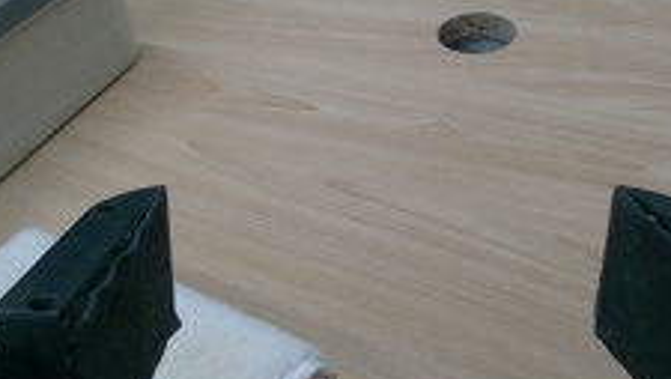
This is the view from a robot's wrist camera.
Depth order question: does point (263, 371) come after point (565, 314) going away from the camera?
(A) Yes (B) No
B
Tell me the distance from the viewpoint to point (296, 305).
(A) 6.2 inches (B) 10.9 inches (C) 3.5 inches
B
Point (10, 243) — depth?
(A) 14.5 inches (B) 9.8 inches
B
